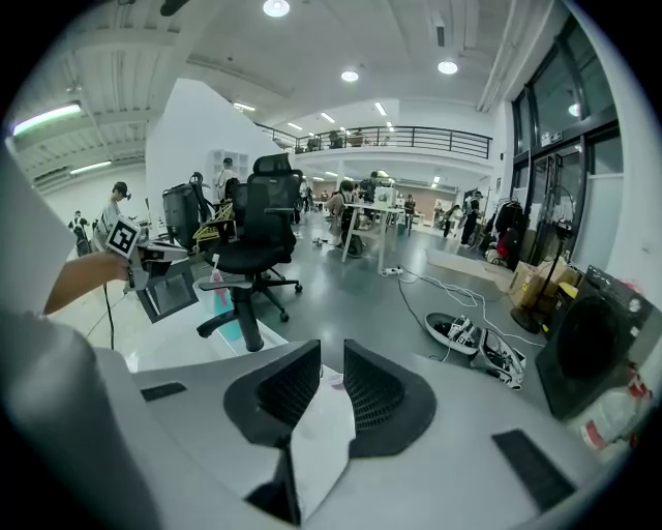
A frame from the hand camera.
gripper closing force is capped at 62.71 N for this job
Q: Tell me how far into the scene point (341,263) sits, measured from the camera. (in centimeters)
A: About 204.7 centimeters from the camera.
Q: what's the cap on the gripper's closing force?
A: 62.71 N
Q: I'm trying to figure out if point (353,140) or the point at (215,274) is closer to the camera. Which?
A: the point at (215,274)
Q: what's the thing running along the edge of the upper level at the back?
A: it's a dark metal railing.
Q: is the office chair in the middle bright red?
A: no, it's black
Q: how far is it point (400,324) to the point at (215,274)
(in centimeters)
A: Around 118.2 centimeters, point to point.
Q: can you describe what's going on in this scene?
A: it's a wide fisheye view of a big indoor workspace with white walls, a grey floor and a railed upper level at the back. several people are standing or sitting around, with office chairs, tables, cables and boxes spread about. dark gripper jaws show at the bottom, and an arm on the left holds a device with a black and white square marker.
